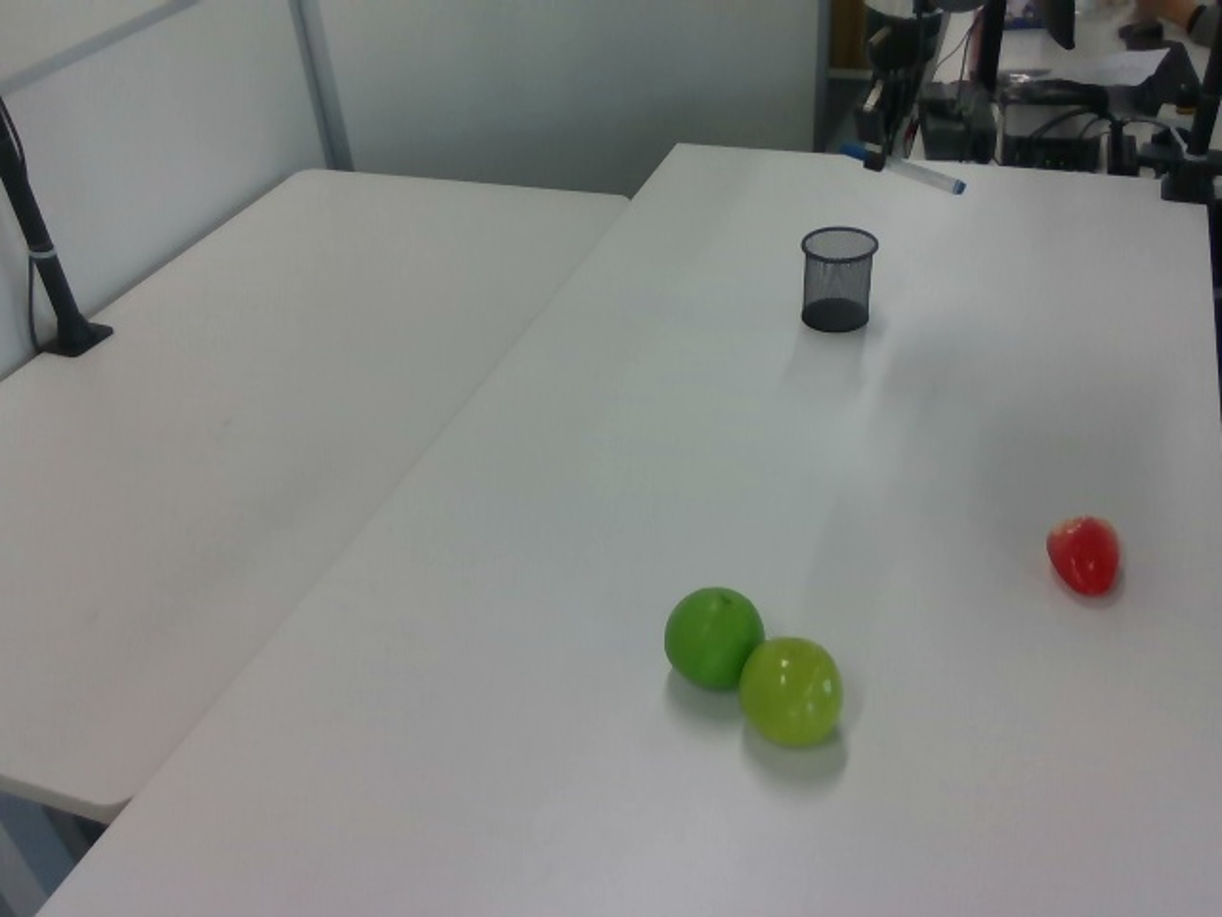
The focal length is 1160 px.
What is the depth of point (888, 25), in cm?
114.5
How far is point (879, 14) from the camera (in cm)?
115.5
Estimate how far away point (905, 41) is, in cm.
114.4
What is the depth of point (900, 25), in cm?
113.7
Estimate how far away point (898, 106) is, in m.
1.21
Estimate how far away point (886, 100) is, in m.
1.19
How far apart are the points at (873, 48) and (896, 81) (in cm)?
4.3
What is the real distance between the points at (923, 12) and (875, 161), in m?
0.18
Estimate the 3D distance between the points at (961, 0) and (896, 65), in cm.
17.2
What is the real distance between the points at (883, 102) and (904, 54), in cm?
5.9
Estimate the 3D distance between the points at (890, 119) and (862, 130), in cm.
3.3
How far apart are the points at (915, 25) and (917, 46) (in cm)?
2.1
